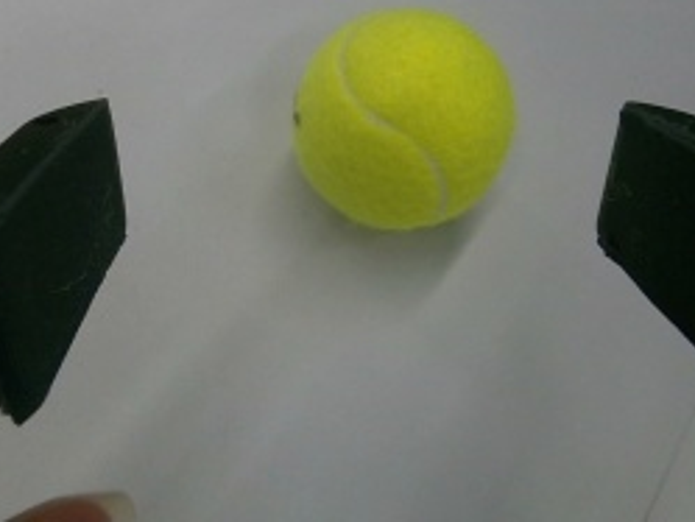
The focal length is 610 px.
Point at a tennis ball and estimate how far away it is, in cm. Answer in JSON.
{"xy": [403, 99], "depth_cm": 15.7}
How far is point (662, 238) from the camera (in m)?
0.089
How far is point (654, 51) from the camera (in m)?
0.276
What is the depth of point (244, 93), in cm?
22.1
